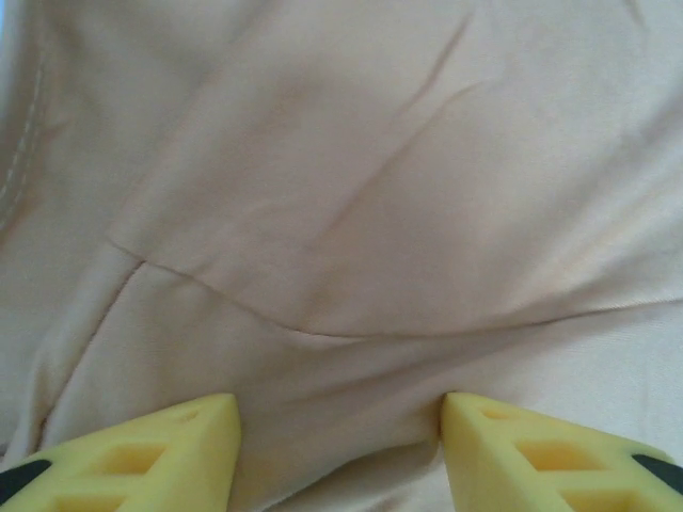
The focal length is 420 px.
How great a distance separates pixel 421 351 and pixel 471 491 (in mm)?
32

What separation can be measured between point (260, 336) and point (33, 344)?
0.046m

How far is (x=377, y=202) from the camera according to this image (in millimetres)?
93

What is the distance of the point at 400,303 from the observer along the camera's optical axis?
0.316 feet

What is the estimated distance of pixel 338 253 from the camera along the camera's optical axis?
93mm

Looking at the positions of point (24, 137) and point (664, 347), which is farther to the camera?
point (664, 347)

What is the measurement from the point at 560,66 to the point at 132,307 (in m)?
0.109

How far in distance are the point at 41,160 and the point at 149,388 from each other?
5.1 cm

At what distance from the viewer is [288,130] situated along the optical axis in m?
0.087

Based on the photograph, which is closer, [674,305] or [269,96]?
[269,96]

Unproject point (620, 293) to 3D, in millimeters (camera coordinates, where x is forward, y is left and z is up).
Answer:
(106, -73, -9)

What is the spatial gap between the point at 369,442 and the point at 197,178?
0.068 meters

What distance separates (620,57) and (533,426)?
8.8cm

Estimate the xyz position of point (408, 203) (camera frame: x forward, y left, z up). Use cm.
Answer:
(9.4, -1.6, 1.2)

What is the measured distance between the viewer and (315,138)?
0.088 metres

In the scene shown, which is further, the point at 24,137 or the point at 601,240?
the point at 601,240

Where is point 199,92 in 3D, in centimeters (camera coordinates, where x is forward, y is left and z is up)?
(8.3, 2.7, 3.3)

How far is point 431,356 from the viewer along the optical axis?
98 mm

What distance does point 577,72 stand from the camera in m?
0.096

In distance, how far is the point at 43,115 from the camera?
0.260 feet

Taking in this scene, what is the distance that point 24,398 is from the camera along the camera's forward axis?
0.281 ft
